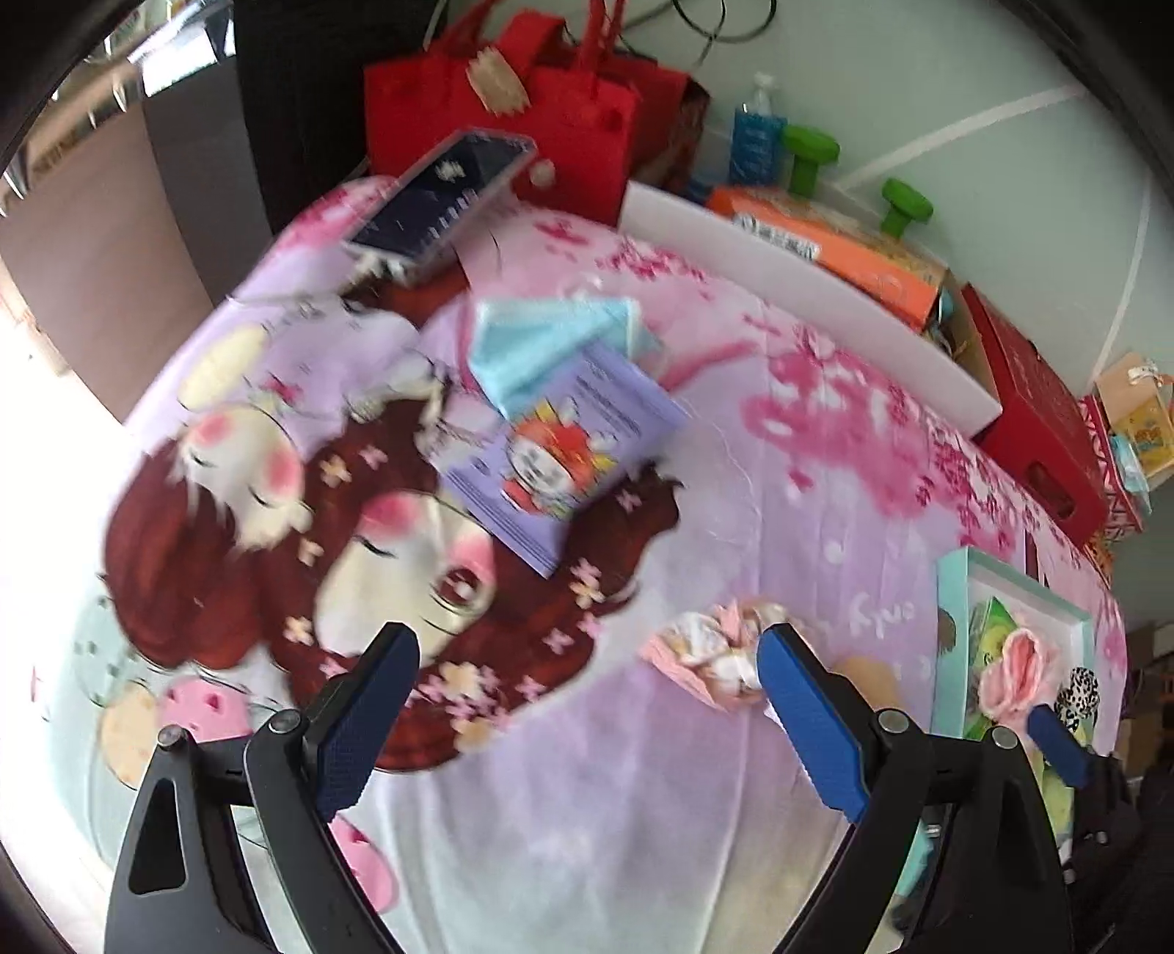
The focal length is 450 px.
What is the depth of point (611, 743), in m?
0.17
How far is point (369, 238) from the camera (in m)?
0.25
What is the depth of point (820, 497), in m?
0.24
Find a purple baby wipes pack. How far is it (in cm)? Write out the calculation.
Pixel: (601, 415)
Opposite edges: (490, 532), (636, 366)
Size in the image = √((636 − 490)² + (532 − 366)²) = 221 px
Physical size ≈ 10.7 cm
Depth = focal length × physical size ÷ size in the image = 450 × 10.7 ÷ 221 = 21.8 cm
